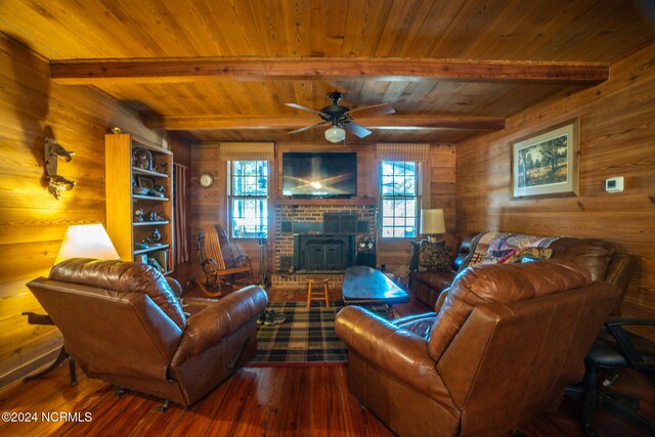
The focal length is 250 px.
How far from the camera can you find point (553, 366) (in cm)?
113

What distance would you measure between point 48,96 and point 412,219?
15.8ft

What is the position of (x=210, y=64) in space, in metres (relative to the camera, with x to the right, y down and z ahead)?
(-0.97, -1.28, 2.04)

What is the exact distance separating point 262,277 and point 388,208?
2.60m

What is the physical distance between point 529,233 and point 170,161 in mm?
4721

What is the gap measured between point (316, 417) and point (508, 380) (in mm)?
1072

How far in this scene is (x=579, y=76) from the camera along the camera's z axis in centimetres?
212

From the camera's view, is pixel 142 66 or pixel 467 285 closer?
pixel 467 285

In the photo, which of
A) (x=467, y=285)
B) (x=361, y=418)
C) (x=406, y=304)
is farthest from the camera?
(x=406, y=304)

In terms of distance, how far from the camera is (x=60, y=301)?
53.7 inches

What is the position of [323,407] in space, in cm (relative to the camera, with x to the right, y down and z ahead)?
(-2, 120, 155)

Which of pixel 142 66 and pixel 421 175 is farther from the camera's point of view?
pixel 421 175

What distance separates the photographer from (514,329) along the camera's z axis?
3.02 ft

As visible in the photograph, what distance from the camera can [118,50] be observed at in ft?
6.37

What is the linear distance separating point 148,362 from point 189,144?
156 inches

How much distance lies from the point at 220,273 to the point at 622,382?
421 centimetres

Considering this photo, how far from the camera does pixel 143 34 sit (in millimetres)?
1753

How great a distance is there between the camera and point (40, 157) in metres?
2.02

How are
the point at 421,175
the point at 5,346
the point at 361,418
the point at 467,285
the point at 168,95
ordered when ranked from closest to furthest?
the point at 467,285
the point at 361,418
the point at 5,346
the point at 168,95
the point at 421,175

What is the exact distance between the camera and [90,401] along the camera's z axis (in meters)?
1.61

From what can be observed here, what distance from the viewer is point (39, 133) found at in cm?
202

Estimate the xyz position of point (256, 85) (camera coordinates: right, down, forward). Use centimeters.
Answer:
(-72, -134, 247)

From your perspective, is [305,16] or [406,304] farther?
[406,304]
